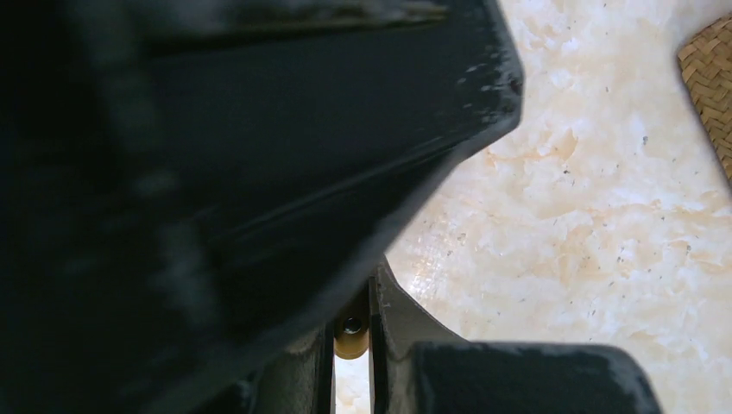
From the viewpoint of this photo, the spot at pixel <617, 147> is twenty-five centimetres away.
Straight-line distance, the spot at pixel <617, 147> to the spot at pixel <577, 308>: eleven centimetres.
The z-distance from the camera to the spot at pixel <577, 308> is twenty-six centimetres.
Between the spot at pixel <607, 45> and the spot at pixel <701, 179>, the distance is twelve centimetres.
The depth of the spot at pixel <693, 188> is twenty-six centimetres.
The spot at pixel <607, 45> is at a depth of twenty-four centimetres.
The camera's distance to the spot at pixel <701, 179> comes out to twenty-six centimetres.
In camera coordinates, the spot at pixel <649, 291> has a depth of twenty-six centimetres.
